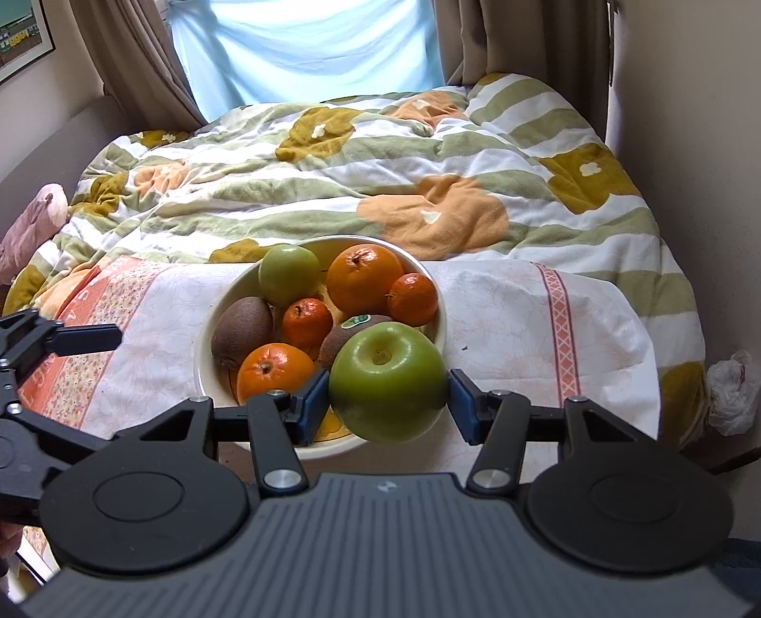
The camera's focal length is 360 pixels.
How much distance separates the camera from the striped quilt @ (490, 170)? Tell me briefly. Around 664 mm.
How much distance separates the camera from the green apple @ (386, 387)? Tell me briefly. Around 117 mm.
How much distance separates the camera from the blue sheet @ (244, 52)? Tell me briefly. Around 1196 mm.
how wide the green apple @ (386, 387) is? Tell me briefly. About 43 mm.
